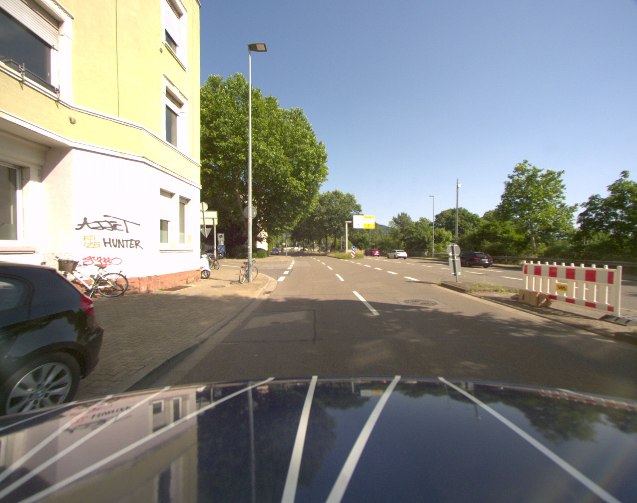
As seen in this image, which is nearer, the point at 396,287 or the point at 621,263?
the point at 396,287

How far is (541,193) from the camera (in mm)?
22618

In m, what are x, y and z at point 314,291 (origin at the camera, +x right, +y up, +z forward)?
(-0.15, -1.56, 9.53)

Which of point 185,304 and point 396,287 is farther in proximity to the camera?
point 396,287

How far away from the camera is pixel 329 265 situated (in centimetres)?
2201

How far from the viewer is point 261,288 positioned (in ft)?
31.7

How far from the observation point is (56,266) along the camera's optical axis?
6.26 metres

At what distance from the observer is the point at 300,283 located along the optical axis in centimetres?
1180

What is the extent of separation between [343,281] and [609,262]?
63.9 feet

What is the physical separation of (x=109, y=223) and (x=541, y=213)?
3035 cm

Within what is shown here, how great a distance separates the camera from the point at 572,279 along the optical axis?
580cm

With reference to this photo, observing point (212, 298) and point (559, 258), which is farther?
point (559, 258)

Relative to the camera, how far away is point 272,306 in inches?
288

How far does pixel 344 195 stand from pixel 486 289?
125ft

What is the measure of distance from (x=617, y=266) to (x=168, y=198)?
1064 inches

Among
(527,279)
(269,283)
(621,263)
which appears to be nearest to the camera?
(527,279)

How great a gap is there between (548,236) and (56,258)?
126ft

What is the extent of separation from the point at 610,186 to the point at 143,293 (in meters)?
28.6

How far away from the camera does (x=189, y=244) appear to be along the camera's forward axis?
10.0m

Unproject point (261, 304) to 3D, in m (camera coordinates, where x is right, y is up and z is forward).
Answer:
(-1.79, -1.66, 7.65)

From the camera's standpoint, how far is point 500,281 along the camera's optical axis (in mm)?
12036

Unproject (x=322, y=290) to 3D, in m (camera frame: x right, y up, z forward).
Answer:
(0.16, -1.54, 9.66)

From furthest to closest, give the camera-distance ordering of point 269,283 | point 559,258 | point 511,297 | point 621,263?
1. point 559,258
2. point 621,263
3. point 269,283
4. point 511,297
